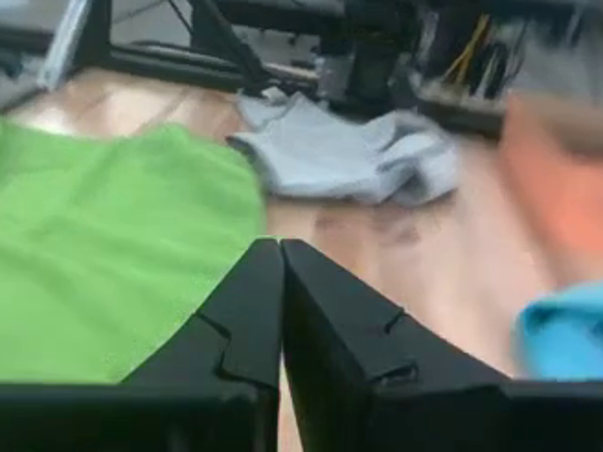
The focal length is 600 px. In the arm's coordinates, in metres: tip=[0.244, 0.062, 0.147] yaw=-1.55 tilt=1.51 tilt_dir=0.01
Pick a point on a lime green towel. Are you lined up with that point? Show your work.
Lime green towel: pixel (28, 276)
Where the gripper would land if lowered vertically: below the picture
Gap right in the picture ≈ -0.103 m
Gap up in the picture ≈ 0.216 m
Picture right, in the arm's axes = (cos(yaw), sin(yaw)) = (cos(-1.55), sin(-1.55)) = (0.021, -1.000)
Picture up, in the arm's axes = (-sin(yaw), cos(yaw)) = (1.000, 0.021)
Move = gap right × picture right + gap up × picture up = -0.103 × (0.021, -1.000) + 0.216 × (1.000, 0.021) = (0.214, 0.108) m
Target = tip + move = (0.244, 0.062) + (0.214, 0.108) = (0.458, 0.170) m
Length of the move = √(0.214² + 0.108²) = 0.240 m
Lined up (within 0.02 m)? 0.240 ≥ 0.02, so no
